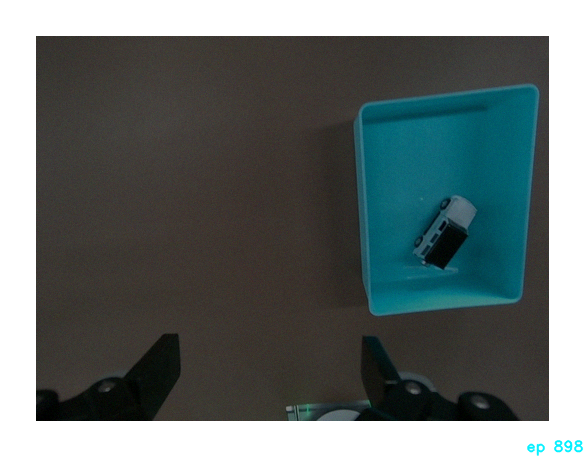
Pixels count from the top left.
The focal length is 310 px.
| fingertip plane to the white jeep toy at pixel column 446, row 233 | 347 mm. |
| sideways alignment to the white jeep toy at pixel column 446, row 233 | 264 mm right. |
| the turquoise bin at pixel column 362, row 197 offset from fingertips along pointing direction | 309 mm. |
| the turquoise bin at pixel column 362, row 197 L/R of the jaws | Right. |
